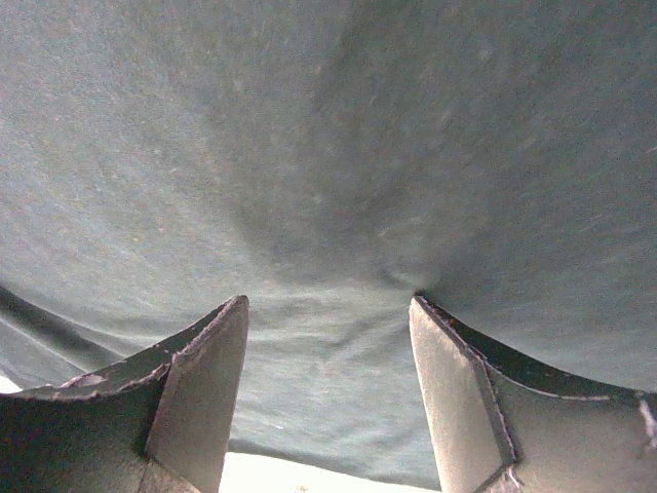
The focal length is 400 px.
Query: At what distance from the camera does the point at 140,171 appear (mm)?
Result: Depth: 160 mm.
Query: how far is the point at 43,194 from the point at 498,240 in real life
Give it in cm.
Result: ~20.8 cm
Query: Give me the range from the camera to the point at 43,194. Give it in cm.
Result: Roughly 19.6 cm from the viewpoint.
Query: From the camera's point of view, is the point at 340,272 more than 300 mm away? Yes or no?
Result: No
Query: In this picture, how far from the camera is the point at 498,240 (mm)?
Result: The point at 498,240 sits about 121 mm away.
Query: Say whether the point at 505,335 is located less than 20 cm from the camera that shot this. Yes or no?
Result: Yes
